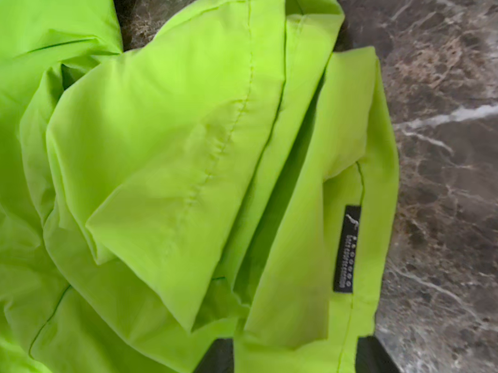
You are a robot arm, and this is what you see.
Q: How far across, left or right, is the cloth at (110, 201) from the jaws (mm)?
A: 80 to the left
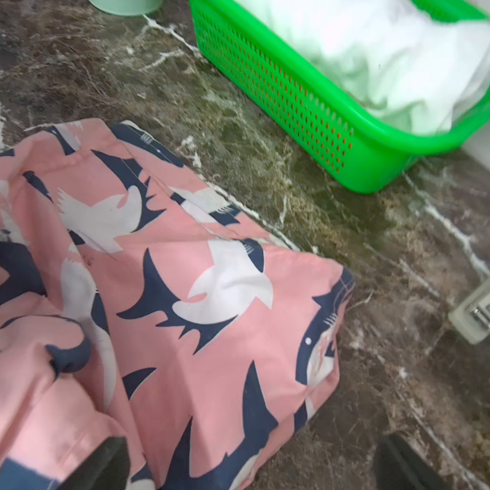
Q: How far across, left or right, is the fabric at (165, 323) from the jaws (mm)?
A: 66 to the left
